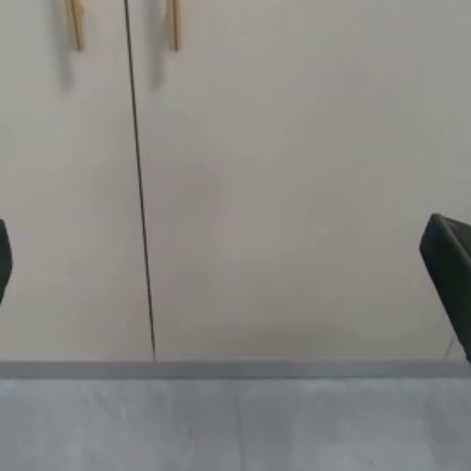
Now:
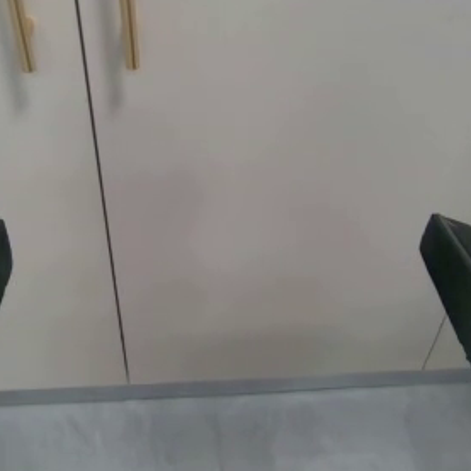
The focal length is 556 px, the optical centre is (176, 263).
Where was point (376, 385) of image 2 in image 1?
[397, 376]
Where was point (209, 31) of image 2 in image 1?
[249, 16]
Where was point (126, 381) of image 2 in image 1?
[153, 358]
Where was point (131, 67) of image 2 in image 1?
[174, 48]
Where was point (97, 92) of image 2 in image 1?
[140, 73]
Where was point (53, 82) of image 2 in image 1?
[99, 62]
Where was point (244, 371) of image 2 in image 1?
[267, 354]
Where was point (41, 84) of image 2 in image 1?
[86, 64]
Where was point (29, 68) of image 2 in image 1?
[78, 47]
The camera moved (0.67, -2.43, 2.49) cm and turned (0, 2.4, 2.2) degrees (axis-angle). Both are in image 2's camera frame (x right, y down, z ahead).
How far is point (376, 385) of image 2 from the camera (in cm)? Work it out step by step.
In image 1: (397, 376)
Lens distortion: small
With the camera's turn undone = (397, 376) rotated by (0, -2.4, -2.2) degrees = (375, 366)
Disparity in y = 366 - 385 = -19 px
Pixels from centre = 366 - 263 = 103 px
Depth = (focal length · move down - pixels from centre · move ahead) / disparity = (556 · (-2.43) - 103 · 2.49) / (-19) = (-1351.08 - 256.47) / (-19) = -1607.55 / (-19) = 84.6 cm
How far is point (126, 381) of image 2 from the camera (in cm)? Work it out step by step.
In image 1: (153, 358)
Lens distortion: small
With the camera's turn undone = (153, 358) rotated by (0, -2.4, -2.2) degrees = (133, 359)
Disparity in y = 359 - 381 = -22 px
Pixels from centre = 359 - 263 = 96 px
Depth = (focal length · move down - pixels from centre · move ahead) / disparity = (556 · (-2.43) - 96 · 2.49) / (-22) = (-1351.08 - 239.04) / (-22) = -1590.12 / (-22) = 72.3 cm
